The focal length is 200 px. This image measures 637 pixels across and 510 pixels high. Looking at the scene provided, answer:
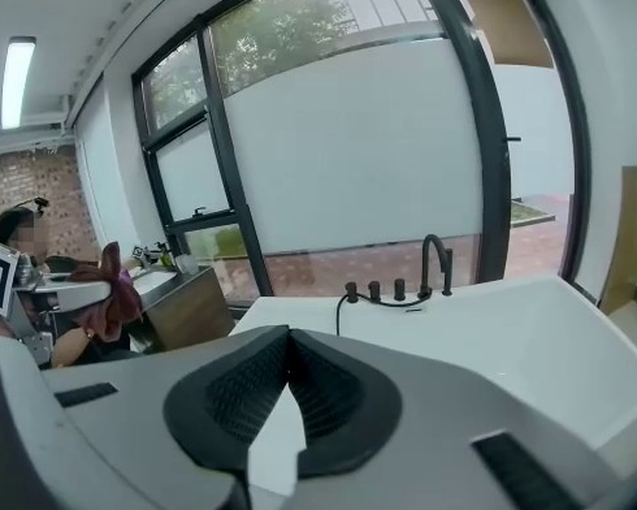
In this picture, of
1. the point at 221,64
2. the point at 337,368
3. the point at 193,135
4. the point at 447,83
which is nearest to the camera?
the point at 337,368

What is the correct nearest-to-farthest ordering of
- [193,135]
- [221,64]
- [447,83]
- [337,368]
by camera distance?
[337,368] → [447,83] → [221,64] → [193,135]

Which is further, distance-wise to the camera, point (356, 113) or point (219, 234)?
point (219, 234)

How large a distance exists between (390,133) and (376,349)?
1.201 metres

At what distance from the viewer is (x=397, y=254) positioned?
1.254 metres

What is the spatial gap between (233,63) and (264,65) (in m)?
0.263

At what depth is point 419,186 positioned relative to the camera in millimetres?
1057

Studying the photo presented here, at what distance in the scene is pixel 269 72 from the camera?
0.909 m

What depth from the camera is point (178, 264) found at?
0.958 metres

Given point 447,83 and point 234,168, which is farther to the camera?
point 234,168

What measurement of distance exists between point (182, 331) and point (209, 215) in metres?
0.908

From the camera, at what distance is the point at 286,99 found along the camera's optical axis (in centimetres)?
97.5

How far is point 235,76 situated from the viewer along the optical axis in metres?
0.940

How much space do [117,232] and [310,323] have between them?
6.763 feet

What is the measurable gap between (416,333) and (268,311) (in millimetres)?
670

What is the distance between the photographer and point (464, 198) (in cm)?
102.3

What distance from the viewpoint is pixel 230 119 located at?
1.080 metres

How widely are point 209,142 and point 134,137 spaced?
2.926 feet

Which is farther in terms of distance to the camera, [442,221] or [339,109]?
[442,221]

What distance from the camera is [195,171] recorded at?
1.275 metres

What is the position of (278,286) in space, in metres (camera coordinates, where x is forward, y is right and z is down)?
(1.568, -0.317, 0.263)

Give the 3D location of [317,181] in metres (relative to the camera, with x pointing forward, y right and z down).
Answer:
(1.162, 0.002, -0.453)

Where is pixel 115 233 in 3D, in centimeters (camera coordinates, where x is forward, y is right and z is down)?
(138.3, -206.6, -16.2)
